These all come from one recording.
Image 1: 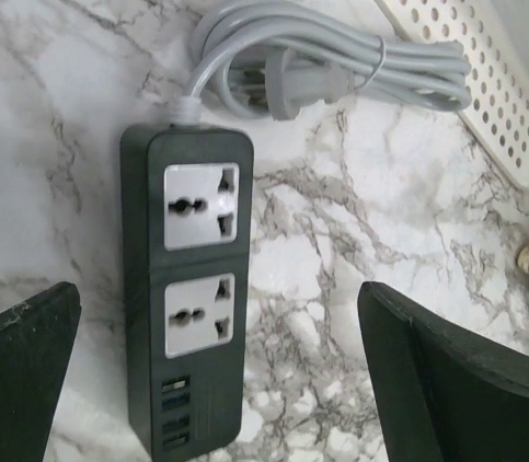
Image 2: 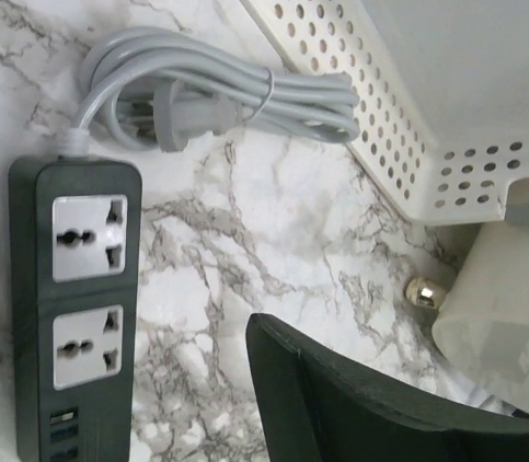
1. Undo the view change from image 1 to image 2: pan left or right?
Left.
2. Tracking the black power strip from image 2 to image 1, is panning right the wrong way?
No.
